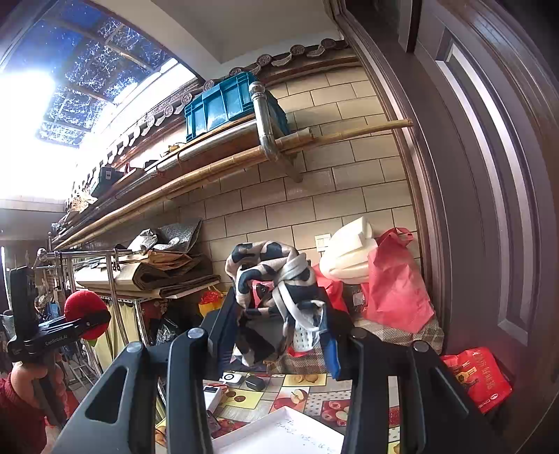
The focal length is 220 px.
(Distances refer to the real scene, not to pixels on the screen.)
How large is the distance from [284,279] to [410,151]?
3.091 ft

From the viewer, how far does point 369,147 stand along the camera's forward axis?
40.47 inches

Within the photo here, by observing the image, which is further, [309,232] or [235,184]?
[235,184]

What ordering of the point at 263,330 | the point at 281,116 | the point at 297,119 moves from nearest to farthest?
the point at 263,330, the point at 281,116, the point at 297,119

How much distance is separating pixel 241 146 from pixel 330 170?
20.16 inches

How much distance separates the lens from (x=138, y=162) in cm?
162.0

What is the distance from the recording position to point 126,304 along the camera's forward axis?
3.365ft

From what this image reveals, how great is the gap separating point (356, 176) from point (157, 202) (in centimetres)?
106.5

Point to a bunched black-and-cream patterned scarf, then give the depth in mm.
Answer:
[272, 279], 113 mm

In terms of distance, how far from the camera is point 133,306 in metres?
0.997

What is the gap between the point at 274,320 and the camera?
10.8cm

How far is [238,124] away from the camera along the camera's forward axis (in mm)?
740

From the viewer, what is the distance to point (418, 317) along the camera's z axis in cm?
60.2

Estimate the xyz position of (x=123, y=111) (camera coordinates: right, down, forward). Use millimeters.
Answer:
(-2113, -1719, 2013)

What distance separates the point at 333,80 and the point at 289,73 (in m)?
0.288

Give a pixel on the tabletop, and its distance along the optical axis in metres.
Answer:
(307, 388), 0.610 metres

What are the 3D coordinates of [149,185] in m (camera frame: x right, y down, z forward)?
(-0.677, -0.270, 0.978)

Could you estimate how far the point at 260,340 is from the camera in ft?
0.345

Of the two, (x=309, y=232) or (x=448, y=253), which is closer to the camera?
(x=448, y=253)
